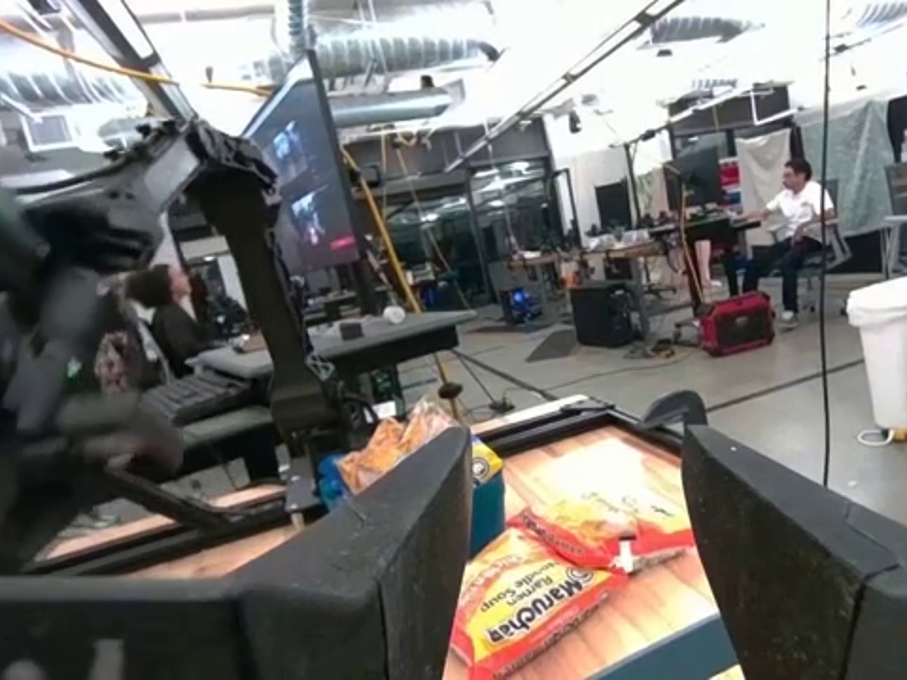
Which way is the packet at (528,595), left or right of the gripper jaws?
Left

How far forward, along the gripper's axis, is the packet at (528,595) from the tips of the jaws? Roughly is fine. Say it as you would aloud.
Two hundred thirty-six millimetres

